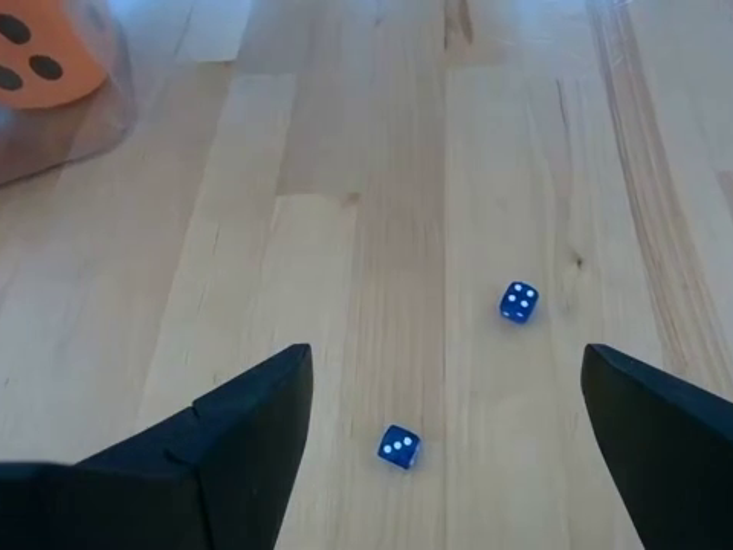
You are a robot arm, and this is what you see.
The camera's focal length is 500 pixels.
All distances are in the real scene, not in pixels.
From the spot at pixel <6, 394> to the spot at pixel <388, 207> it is 0.213m.
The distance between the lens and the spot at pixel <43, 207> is 0.304m.
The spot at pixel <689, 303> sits 0.217m from the camera.
